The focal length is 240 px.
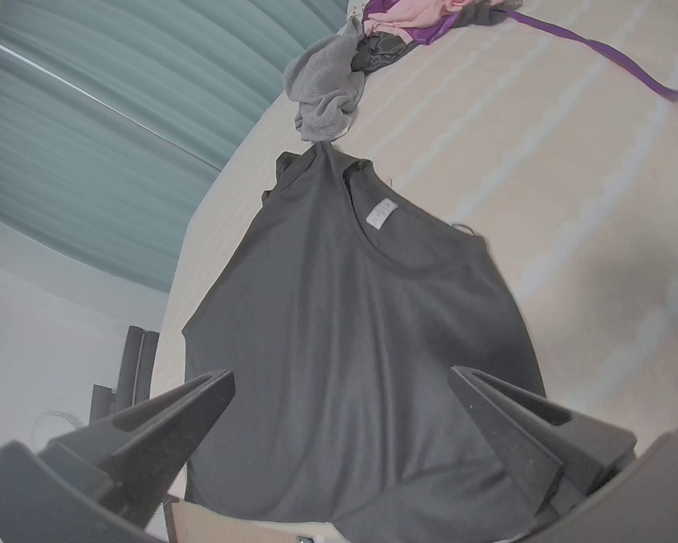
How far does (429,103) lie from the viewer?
0.778 ft

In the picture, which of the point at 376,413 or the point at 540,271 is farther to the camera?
the point at 376,413

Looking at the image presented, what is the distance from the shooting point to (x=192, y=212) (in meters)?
1.724

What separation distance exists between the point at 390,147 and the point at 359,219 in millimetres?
104

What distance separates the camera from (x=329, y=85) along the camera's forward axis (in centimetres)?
32.7

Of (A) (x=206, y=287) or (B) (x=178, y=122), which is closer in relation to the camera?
(A) (x=206, y=287)

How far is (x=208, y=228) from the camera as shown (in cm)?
81.7

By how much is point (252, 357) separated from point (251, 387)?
4.0 cm

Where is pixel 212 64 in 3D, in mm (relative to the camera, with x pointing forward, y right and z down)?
(982, -752, -1209)

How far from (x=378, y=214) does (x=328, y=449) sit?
221 millimetres

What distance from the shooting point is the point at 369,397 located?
0.174m

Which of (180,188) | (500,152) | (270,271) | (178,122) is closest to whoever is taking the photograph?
(500,152)

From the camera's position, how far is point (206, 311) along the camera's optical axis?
0.492 m

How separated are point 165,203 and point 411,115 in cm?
202.2

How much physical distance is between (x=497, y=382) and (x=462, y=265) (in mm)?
104

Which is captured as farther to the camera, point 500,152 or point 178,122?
point 178,122

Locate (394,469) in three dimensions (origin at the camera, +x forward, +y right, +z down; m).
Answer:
(0.138, 0.039, 0.141)

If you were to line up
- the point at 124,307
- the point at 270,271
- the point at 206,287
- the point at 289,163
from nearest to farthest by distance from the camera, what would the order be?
the point at 270,271
the point at 289,163
the point at 206,287
the point at 124,307

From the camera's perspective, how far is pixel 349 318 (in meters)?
0.213

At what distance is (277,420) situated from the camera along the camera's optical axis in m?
0.233

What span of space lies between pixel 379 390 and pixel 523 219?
164 millimetres

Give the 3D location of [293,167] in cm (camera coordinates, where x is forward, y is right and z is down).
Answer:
(37.8, -7.7, -17.8)

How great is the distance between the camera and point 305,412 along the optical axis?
211mm
